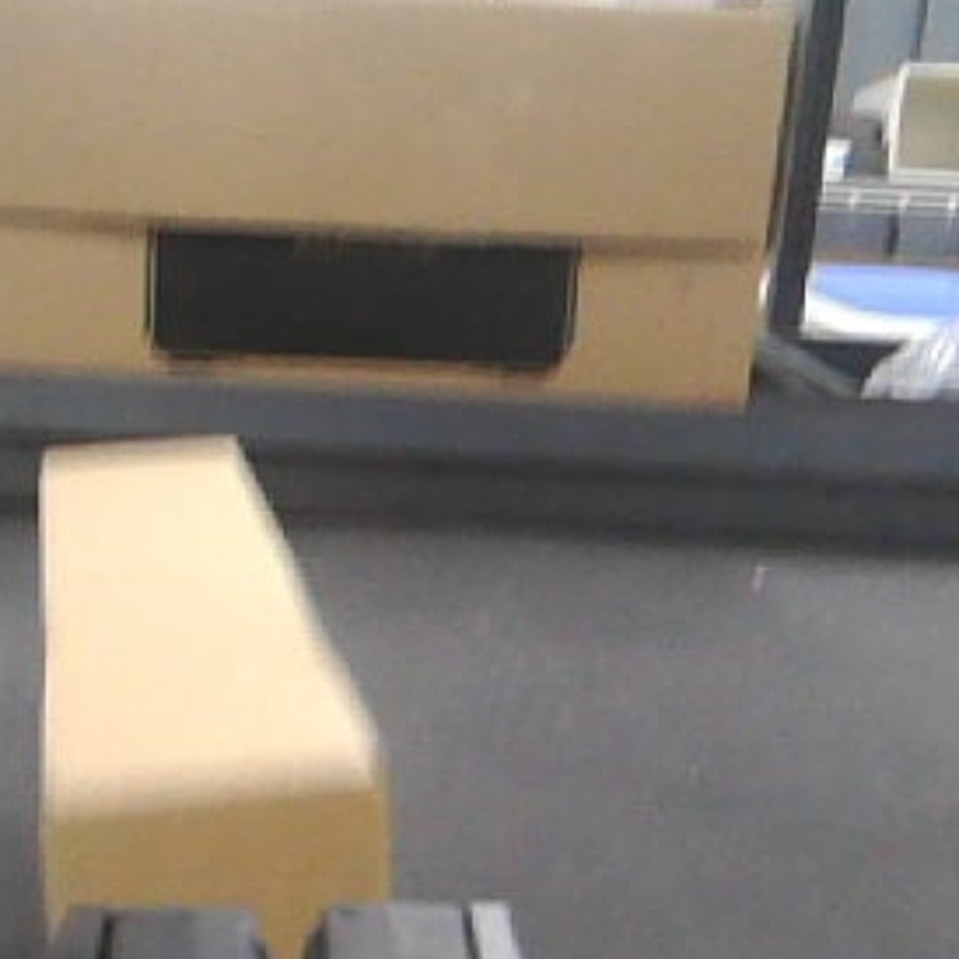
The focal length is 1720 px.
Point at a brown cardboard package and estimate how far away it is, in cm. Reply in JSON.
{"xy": [211, 750], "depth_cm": 29.7}
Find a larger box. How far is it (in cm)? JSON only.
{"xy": [509, 197], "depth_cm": 97.6}
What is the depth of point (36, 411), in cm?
97.5
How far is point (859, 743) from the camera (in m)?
0.716
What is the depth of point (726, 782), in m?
0.668
